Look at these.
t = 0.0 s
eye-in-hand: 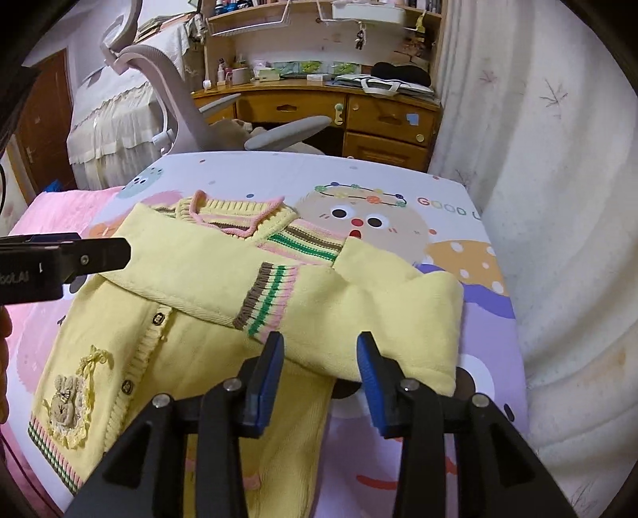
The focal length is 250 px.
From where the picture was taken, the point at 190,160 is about 16.5 inches away.
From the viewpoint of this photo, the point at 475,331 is 7.8 inches away.
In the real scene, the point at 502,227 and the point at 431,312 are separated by 11.1 inches, point to point.
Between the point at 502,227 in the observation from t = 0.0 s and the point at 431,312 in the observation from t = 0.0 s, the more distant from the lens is the point at 502,227 in the observation from t = 0.0 s.
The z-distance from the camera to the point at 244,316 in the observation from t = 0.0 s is 6.8 inches.
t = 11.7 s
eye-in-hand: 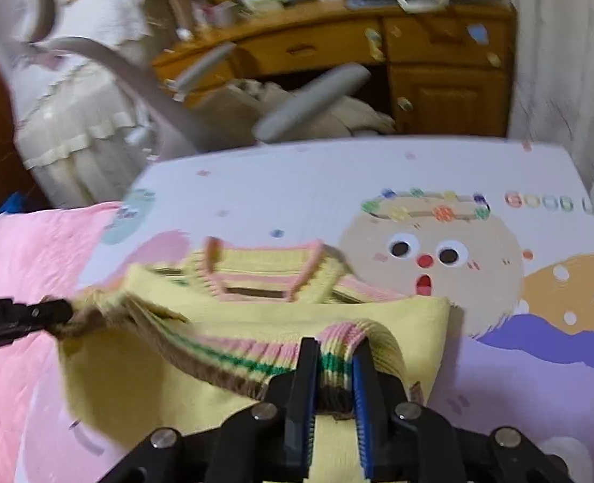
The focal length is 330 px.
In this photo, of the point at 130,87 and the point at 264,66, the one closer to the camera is the point at 130,87.
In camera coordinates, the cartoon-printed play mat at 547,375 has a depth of 6.9 inches.
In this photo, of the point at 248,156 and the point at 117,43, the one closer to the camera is the point at 248,156.
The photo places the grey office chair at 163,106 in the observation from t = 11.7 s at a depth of 18.1 inches.
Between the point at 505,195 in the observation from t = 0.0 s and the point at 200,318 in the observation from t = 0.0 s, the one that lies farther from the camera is the point at 505,195 in the observation from t = 0.0 s.
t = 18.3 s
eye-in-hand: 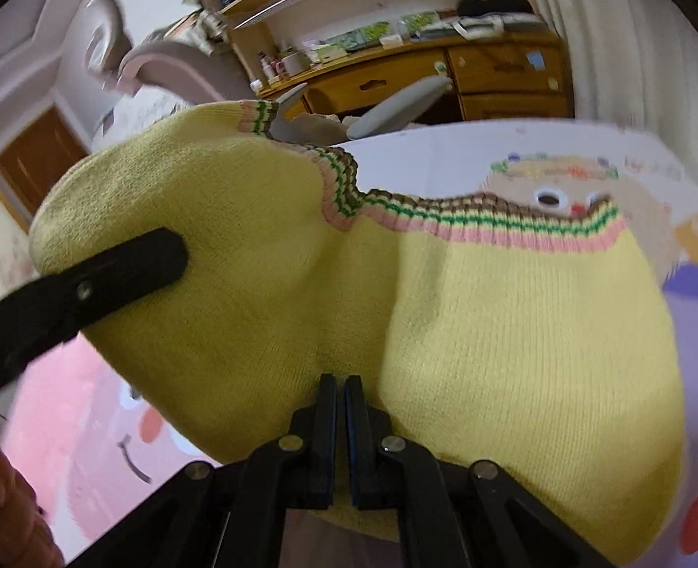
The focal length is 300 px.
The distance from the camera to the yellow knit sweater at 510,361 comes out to 4.4 inches.
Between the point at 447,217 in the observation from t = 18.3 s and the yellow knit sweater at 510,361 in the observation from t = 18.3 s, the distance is 3.9 inches.
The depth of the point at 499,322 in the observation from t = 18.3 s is 4.9 inches.
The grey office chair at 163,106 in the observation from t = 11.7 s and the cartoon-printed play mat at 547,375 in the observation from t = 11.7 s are 22.9 inches apart.
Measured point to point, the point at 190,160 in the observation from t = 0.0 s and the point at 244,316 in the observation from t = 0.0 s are 16.7 inches apart.
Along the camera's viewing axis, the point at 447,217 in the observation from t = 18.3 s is 6.9 inches out.
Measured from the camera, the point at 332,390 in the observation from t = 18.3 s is 4.1 inches away.
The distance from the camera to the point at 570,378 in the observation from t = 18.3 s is 3.7 inches.
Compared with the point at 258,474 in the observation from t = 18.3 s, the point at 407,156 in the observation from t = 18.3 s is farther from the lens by 9.6 inches.
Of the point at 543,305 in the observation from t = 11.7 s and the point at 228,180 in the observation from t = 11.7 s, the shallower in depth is the point at 543,305 in the observation from t = 11.7 s.
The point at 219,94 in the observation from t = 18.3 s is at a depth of 13.5 inches.
